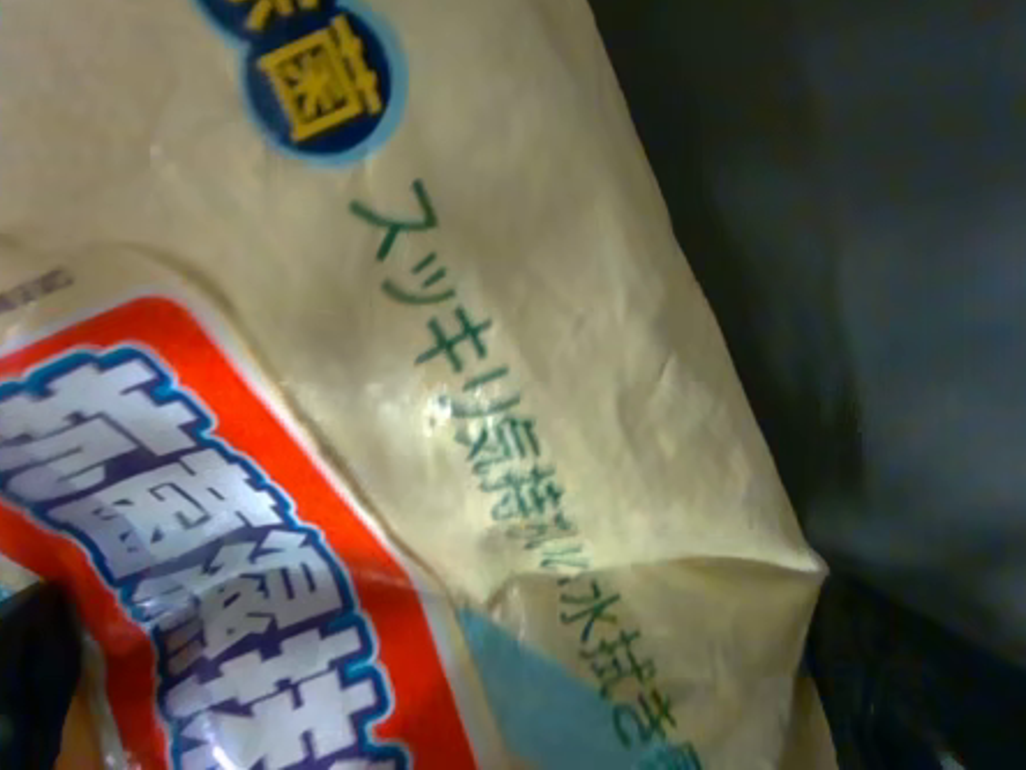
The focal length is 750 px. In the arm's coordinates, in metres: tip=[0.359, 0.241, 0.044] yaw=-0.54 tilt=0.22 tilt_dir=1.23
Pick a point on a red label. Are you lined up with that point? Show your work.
Red label: pixel (100, 449)
Where the gripper would land: (440, 620)
Gap right in the picture ≈ -0.035 m
Gap up in the picture ≈ 0.027 m
Picture right, in the arm's axes = (cos(yaw), sin(yaw)) = (cos(-0.54), sin(-0.54)) = (0.858, -0.514)
Picture up, in the arm's axes = (-sin(yaw), cos(yaw)) = (0.514, 0.858)
Move = gap right × picture right + gap up × picture up = -0.035 × (0.858, -0.514) + 0.027 × (0.514, 0.858) = (-0.016, 0.041) m
New position = tip + move = (0.359, 0.241) + (-0.016, 0.041) = (0.343, 0.282) m
Distance to move = √((-0.016)² + 0.041²) = 0.044 m
Lined up (within 0.02 m)? 0.044 ≥ 0.02, so no
